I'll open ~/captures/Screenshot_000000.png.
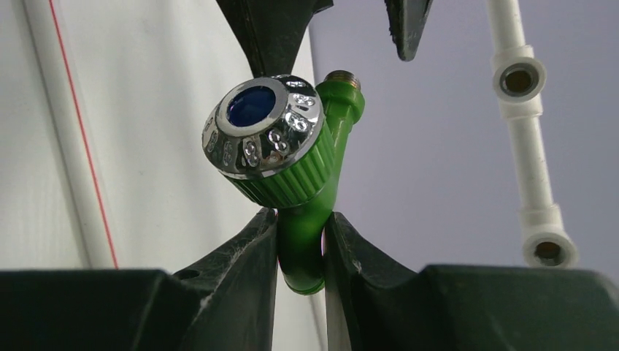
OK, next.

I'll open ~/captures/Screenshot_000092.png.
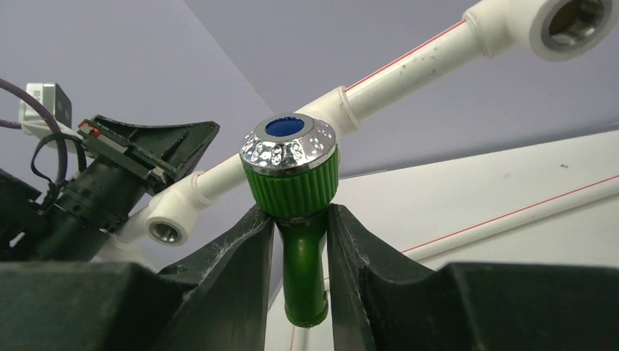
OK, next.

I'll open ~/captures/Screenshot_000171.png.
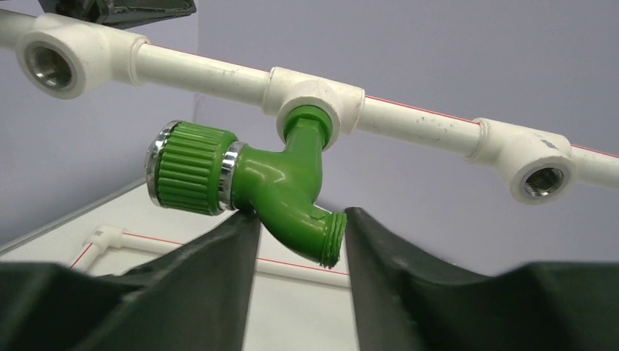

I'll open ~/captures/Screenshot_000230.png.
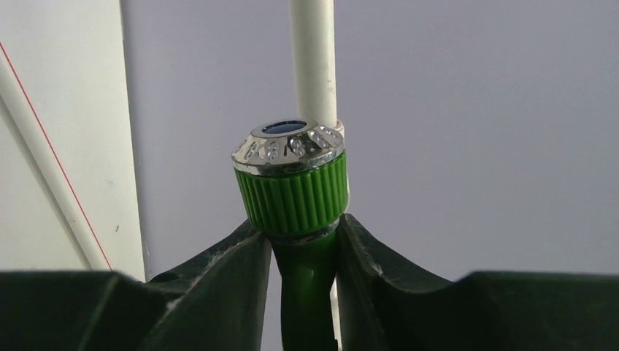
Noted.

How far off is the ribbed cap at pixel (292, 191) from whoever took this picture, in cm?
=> Around 9.7 centimetres
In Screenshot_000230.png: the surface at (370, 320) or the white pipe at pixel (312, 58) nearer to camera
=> The surface at (370, 320)
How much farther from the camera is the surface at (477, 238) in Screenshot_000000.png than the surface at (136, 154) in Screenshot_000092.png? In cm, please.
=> 34.3 centimetres
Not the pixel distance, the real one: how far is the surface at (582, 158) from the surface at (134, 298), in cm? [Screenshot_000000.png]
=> Around 75.0 centimetres
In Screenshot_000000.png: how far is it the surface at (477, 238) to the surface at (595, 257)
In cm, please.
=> Around 18.6 centimetres
